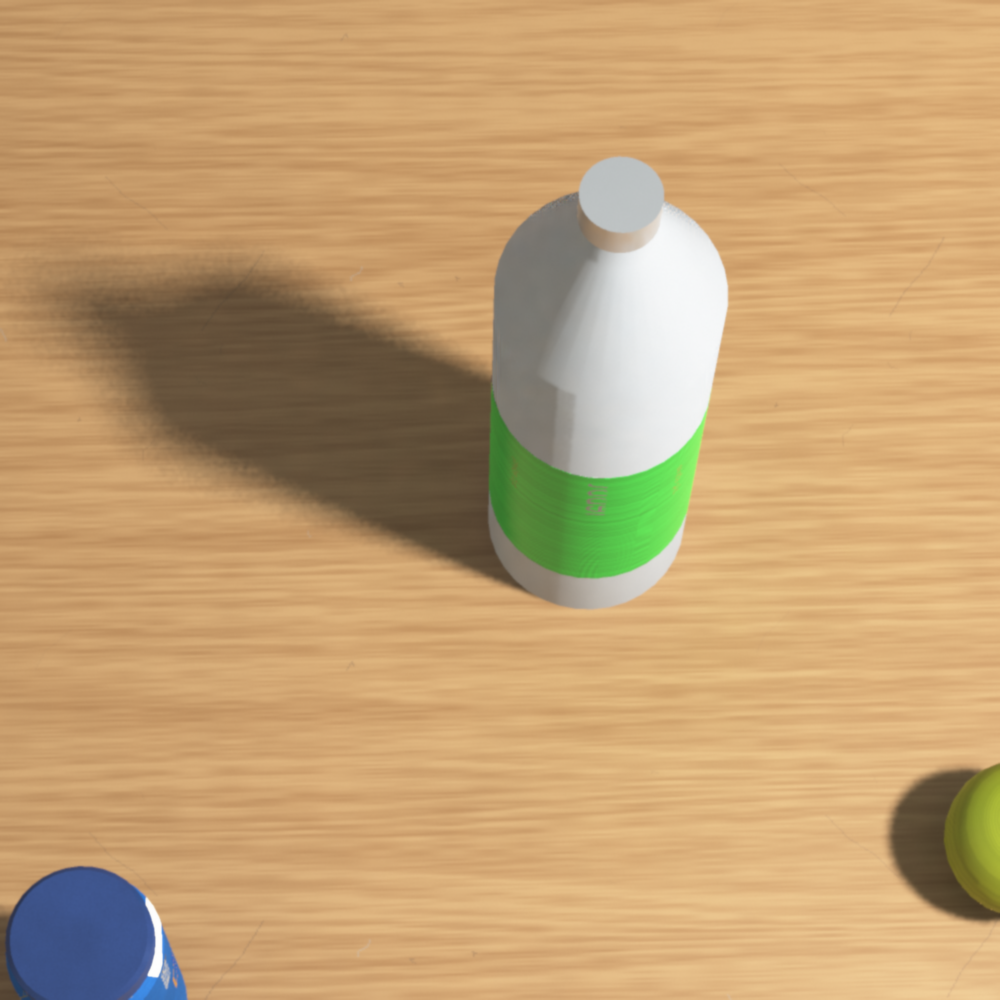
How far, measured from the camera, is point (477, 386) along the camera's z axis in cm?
133.7

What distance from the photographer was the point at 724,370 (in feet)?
4.402

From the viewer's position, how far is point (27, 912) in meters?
1.113

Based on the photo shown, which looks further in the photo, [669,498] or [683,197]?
[683,197]

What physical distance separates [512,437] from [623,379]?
97 millimetres

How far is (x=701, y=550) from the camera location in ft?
4.294

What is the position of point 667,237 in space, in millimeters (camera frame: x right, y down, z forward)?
(60, -94, 1052)

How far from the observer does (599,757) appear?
127.3 cm

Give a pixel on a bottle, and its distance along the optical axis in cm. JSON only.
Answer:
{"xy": [600, 386], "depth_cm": 107.8}

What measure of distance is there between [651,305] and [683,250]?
2.5 cm

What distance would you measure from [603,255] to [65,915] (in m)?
0.326

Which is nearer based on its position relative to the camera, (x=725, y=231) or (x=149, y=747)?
(x=149, y=747)

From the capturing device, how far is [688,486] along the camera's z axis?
122.6 cm

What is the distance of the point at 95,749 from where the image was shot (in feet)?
4.171

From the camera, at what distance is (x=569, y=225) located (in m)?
1.052

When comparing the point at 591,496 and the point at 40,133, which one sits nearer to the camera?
the point at 591,496

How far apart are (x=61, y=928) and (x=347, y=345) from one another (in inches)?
13.53

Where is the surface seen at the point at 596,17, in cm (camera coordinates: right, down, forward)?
(4.7, -23.2, 141.0)
